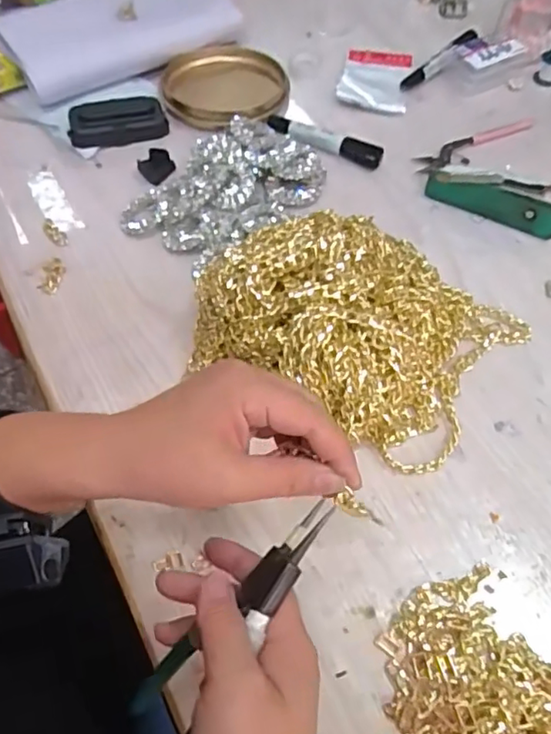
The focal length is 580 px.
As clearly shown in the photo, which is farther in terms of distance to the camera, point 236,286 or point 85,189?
point 85,189

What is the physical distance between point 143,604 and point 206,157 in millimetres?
451

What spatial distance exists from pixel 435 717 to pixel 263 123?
0.60 meters

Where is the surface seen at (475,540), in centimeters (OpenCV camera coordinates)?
(14.7, 13.0, 42.3)

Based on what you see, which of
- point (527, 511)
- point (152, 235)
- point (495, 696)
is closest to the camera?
point (495, 696)

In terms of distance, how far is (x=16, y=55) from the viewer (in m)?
0.70

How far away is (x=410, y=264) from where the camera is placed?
0.52m

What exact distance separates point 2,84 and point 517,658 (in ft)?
2.57

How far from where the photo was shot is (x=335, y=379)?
434 mm

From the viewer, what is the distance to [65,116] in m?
0.70

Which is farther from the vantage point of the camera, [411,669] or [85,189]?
[85,189]

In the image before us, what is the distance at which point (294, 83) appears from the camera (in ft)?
2.43

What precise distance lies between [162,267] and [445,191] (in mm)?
293

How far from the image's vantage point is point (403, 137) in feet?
2.23

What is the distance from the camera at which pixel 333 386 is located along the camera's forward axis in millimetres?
436

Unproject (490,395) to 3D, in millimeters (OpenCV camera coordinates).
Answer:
(180, 28, 500)

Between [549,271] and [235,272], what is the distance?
31.0 cm

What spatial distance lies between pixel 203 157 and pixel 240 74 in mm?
181

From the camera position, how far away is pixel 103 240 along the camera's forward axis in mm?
604

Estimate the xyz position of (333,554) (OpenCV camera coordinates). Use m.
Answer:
(0.042, 0.140, 0.414)

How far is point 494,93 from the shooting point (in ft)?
2.45

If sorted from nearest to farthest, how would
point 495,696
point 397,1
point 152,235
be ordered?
point 495,696, point 152,235, point 397,1

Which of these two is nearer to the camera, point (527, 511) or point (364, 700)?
point (364, 700)
